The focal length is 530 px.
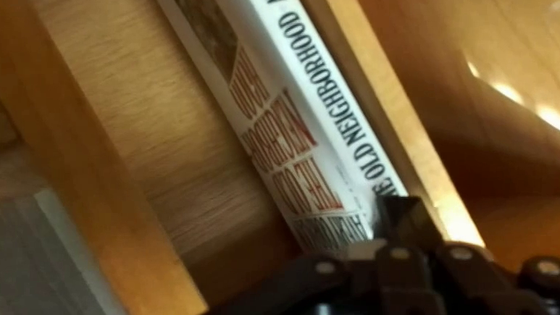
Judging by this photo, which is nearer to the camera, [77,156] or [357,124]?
[77,156]

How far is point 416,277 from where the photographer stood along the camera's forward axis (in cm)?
11.5

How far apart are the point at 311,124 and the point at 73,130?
7.4 centimetres

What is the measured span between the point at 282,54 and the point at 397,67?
15.5 centimetres

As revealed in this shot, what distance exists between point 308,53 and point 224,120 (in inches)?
5.17

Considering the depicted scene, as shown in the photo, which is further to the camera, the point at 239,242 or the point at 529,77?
the point at 239,242

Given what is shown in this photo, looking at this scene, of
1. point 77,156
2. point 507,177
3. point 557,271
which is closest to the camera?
point 557,271

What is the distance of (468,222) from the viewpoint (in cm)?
17.0

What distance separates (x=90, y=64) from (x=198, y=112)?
60 mm

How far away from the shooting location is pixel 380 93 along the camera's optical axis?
166mm

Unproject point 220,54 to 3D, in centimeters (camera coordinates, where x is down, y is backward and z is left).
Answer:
(-4.4, -23.1, 2.5)

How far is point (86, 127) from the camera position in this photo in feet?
0.474

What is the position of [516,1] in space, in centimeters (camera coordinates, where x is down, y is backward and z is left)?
(-6.2, -20.8, -9.3)

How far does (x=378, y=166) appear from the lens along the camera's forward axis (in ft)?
0.560

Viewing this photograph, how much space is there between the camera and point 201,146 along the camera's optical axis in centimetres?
29.1

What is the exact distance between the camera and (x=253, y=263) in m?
0.293

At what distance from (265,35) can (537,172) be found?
0.496 feet

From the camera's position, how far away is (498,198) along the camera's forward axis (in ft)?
0.902

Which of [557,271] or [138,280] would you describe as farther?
[138,280]

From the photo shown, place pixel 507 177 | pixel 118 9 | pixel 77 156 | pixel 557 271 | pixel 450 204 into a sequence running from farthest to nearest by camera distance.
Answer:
1. pixel 118 9
2. pixel 507 177
3. pixel 450 204
4. pixel 77 156
5. pixel 557 271

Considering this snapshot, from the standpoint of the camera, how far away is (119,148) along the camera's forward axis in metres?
0.282

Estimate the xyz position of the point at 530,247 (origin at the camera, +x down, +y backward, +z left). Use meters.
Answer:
(0.035, -0.205, -0.099)
